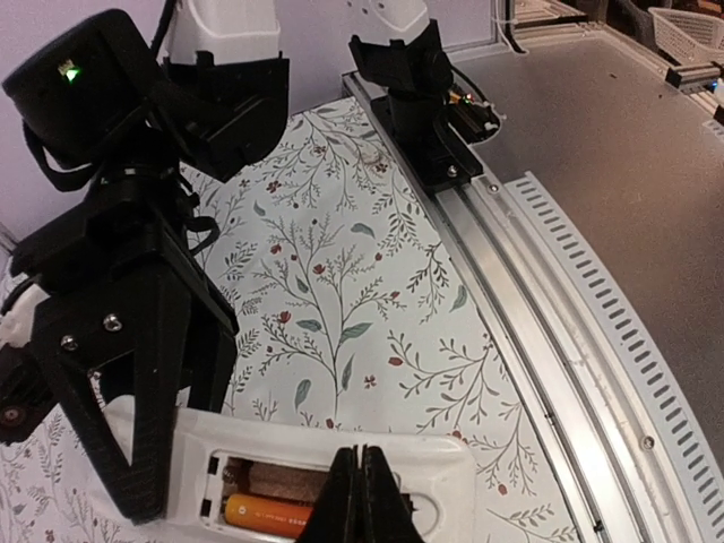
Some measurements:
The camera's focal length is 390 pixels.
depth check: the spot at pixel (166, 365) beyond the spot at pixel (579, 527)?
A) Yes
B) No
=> B) No
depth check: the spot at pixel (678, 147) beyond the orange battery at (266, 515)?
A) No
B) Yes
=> B) Yes
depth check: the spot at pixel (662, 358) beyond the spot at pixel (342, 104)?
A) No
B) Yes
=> A) No
